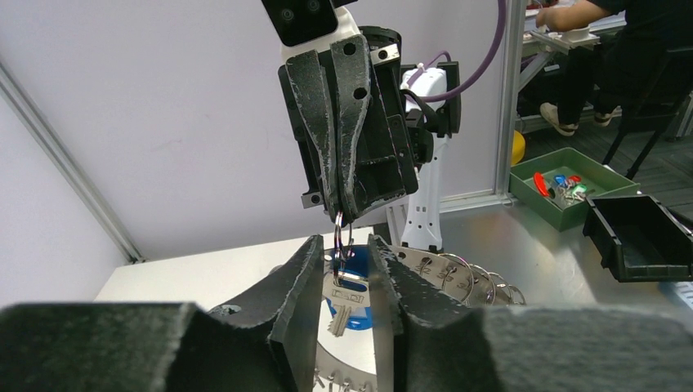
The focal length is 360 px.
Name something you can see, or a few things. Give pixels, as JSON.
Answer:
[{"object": "blue-capped key", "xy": [358, 317]}]

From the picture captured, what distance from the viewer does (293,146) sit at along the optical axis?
81.7 centimetres

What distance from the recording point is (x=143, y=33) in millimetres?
670

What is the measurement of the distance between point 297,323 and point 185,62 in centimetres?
76.5

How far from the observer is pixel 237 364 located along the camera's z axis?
0.160ft

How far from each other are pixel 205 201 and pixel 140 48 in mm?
368

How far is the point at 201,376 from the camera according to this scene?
1.50 inches

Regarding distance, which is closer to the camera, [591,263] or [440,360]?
[440,360]

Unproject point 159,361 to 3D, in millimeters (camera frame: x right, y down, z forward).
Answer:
(-17, 14, 31)

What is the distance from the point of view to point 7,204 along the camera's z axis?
2.230ft

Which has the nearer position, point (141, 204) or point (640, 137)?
point (141, 204)

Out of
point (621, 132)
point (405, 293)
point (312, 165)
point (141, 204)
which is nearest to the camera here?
point (405, 293)

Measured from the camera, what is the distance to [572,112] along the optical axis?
7.503ft

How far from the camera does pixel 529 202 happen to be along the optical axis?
0.832m

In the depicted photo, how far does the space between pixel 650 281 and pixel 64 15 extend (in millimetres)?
1158

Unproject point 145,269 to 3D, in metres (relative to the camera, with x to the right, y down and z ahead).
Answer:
(-0.526, 0.179, 0.901)

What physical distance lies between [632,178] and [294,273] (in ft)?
8.519

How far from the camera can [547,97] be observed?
8.139 ft
